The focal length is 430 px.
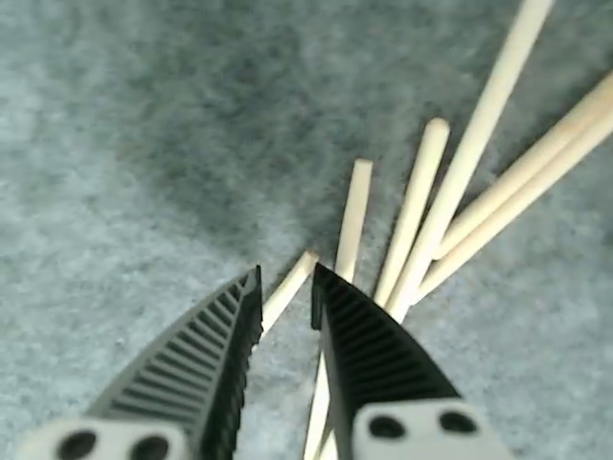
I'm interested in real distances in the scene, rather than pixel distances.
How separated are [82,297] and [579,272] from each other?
0.16 metres

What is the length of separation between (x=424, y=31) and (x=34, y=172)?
0.353ft

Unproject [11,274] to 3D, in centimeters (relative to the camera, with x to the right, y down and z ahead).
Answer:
(-8.7, 1.3, 12.8)

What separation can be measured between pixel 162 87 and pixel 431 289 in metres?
0.10

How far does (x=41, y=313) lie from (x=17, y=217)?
1.27 inches

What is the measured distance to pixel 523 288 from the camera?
5.51 inches

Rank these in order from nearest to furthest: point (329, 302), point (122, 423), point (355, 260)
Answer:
point (122, 423) → point (329, 302) → point (355, 260)

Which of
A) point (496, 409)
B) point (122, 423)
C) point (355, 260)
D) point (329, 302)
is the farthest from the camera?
point (496, 409)

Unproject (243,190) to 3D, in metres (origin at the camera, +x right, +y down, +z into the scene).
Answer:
(-0.018, -0.012, 0.121)

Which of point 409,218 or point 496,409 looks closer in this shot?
point 409,218

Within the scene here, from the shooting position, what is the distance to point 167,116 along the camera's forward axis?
0.11 m

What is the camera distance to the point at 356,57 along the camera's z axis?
4.28 inches

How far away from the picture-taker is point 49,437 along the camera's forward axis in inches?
2.72

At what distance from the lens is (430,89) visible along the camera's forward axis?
11.3cm

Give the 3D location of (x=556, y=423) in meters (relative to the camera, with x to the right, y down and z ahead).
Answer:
(0.096, 0.073, 0.166)

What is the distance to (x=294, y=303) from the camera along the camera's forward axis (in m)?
0.14

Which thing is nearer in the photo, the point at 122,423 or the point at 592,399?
the point at 122,423

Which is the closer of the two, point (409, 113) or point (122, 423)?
point (122, 423)

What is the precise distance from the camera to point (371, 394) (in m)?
0.08

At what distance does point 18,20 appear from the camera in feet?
0.33

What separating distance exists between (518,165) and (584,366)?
85 millimetres

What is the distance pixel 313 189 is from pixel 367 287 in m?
0.04

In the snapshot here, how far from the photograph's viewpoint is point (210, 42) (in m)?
0.10
